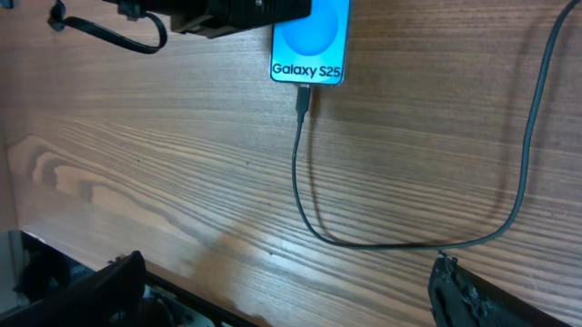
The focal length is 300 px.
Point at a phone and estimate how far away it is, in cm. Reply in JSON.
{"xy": [310, 39], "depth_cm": 26.9}
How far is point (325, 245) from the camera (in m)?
0.31
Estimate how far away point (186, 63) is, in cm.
36.4
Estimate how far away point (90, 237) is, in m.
0.55
